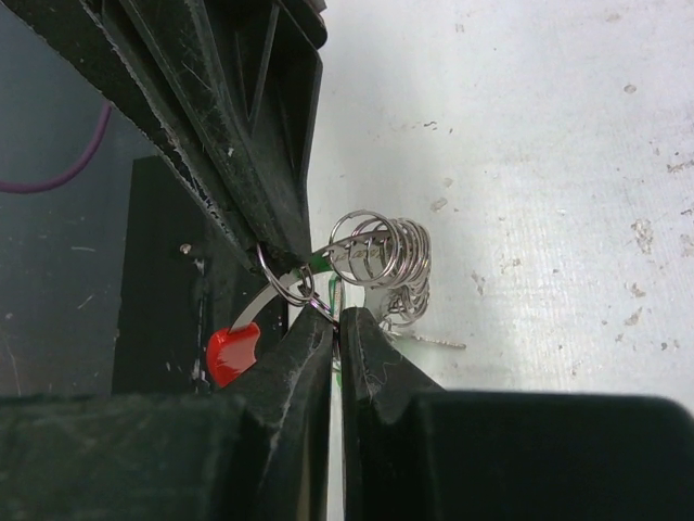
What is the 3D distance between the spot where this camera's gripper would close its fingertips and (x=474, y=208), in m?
0.191

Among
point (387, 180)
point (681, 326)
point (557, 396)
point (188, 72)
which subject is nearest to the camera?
point (557, 396)

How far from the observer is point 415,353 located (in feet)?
0.965

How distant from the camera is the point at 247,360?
0.164 m

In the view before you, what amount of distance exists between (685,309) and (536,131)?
0.140 m

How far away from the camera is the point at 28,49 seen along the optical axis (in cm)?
47.5

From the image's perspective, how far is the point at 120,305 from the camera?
1.181 feet

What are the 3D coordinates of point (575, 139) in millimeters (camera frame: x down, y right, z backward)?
(-79, 149, -306)

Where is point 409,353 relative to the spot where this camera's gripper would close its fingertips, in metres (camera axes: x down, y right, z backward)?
(0.040, 0.042, -0.146)

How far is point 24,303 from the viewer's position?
1.271 feet

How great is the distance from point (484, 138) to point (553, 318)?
0.129 meters

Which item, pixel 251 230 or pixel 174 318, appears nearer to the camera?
pixel 251 230

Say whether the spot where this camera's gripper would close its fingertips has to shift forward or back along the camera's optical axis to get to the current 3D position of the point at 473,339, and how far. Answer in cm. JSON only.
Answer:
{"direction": "forward", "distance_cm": 13.8}

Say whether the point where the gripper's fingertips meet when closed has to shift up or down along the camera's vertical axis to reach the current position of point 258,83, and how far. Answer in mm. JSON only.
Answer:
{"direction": "up", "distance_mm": 66}

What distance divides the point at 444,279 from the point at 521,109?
13.1 centimetres

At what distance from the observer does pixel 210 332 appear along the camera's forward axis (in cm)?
33.4

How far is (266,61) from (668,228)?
260mm

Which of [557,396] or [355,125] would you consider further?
[355,125]

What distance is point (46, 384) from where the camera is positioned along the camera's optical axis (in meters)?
0.359

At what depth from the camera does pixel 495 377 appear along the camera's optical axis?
10.95 inches

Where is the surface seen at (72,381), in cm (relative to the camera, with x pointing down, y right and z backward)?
(9.2, -20.8, -35.3)

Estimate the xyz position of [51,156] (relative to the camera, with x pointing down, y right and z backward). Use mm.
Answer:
(-94, -269, -424)

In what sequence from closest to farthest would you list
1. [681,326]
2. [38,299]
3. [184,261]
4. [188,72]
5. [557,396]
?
[557,396], [188,72], [681,326], [184,261], [38,299]

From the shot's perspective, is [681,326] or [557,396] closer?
[557,396]

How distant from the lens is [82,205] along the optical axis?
1.311 ft

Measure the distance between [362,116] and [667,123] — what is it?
200 millimetres
